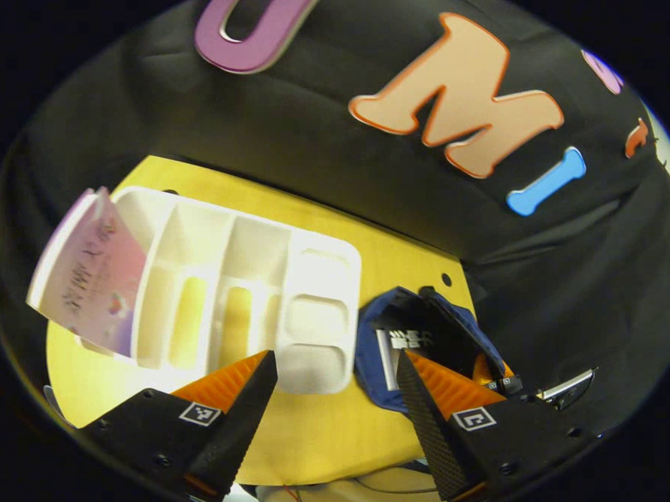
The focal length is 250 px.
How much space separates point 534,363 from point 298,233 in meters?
0.99

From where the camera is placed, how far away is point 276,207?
0.57 metres

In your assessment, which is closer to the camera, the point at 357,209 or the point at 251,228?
the point at 251,228

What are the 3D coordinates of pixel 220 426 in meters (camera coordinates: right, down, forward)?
(-0.044, 0.073, 0.059)

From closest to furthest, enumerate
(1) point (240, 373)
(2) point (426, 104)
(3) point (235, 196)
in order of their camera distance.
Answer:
(1) point (240, 373)
(2) point (426, 104)
(3) point (235, 196)

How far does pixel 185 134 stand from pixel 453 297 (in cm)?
93.1

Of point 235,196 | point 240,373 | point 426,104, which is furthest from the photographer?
point 235,196

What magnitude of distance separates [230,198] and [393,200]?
15.17 inches

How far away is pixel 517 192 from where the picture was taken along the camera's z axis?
1.415 feet

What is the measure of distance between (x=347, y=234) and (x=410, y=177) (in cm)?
25.4

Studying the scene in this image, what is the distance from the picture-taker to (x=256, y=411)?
3.64 inches

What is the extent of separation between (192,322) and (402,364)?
36.6 centimetres

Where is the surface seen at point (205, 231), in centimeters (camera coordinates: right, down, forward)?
(-18.0, -3.3, 30.0)

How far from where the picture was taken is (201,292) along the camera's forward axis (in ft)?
1.23

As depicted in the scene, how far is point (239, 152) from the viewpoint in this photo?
0.44m

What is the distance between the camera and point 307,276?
321 millimetres

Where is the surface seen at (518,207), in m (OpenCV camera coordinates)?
(0.476, -0.136, 0.486)

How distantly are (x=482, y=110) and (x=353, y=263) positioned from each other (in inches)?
13.95

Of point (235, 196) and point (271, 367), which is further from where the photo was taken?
point (235, 196)

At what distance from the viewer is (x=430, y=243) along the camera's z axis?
73.7 centimetres

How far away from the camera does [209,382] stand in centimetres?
9.1

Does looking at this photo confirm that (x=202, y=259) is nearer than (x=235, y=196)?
Yes

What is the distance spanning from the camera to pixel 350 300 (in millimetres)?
322
